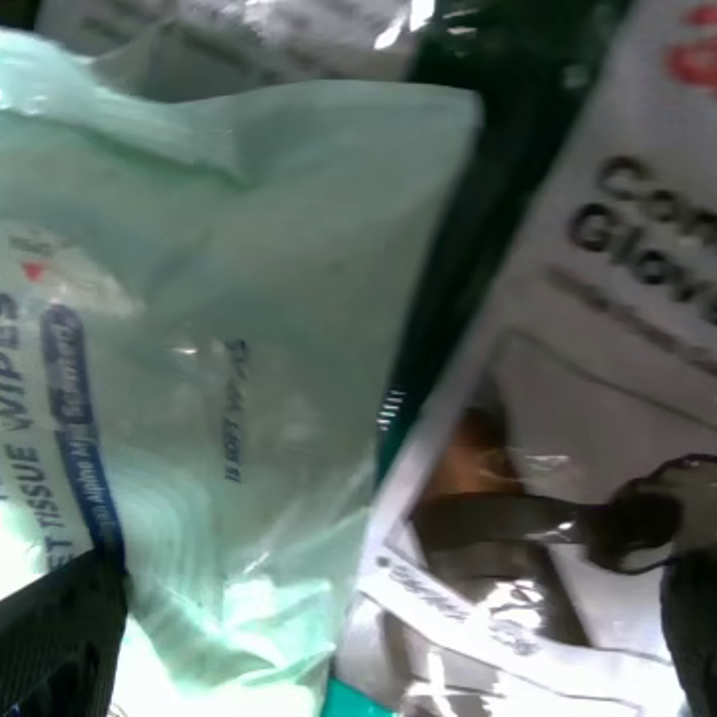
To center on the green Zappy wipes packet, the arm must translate left.
